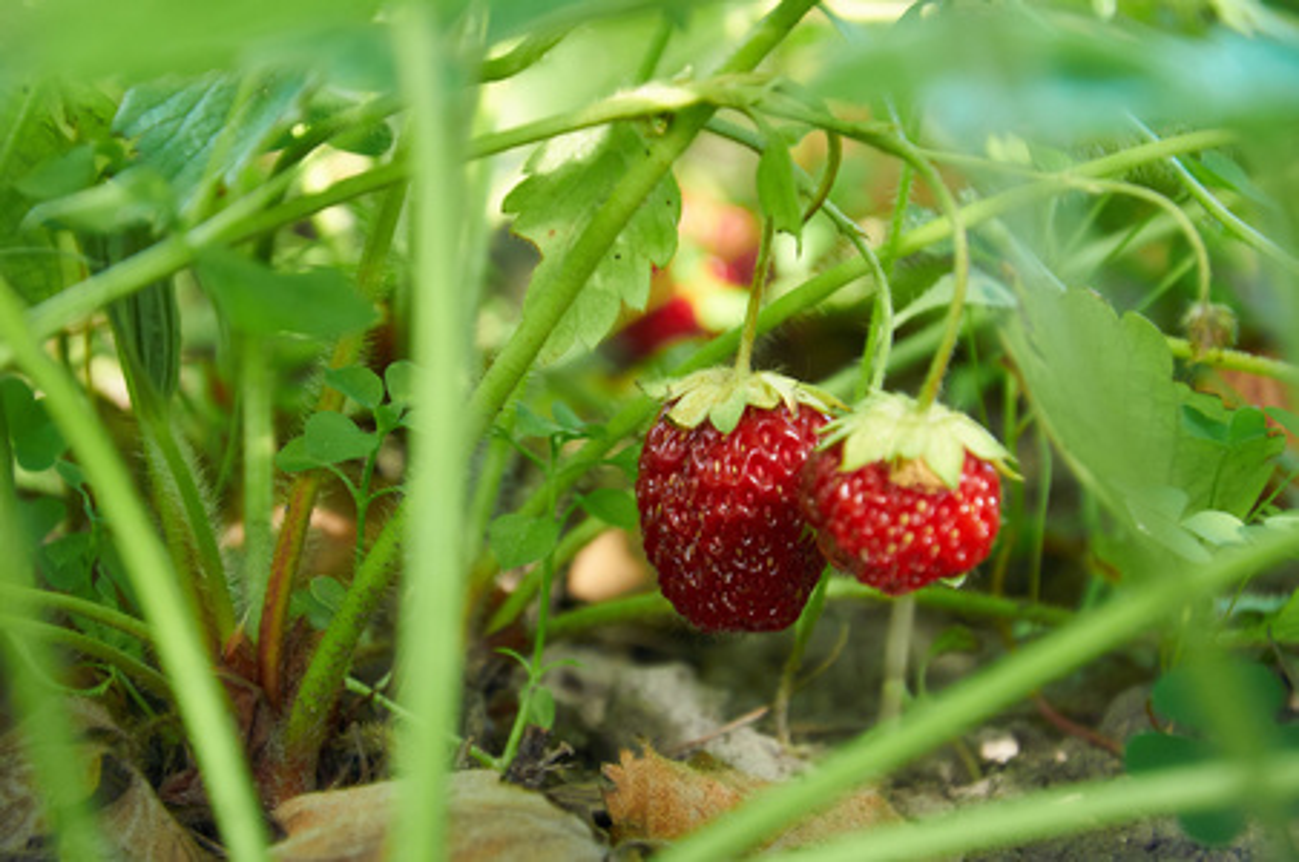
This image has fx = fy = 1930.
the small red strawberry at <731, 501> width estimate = 2.1cm
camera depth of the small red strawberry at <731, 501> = 24.8cm
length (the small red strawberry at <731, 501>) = 3.4cm
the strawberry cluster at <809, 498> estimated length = 4.6cm
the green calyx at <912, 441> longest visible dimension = 2.2cm
